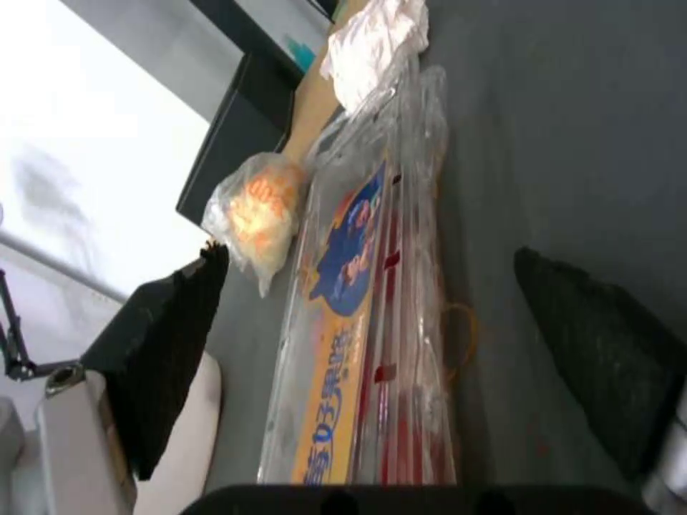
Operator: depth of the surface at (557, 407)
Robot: 4in
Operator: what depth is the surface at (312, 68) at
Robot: 22in
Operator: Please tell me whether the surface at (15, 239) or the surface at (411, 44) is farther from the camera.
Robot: the surface at (15, 239)
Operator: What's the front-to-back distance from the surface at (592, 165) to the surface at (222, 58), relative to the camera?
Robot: 25in
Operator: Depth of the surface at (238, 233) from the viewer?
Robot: 13in
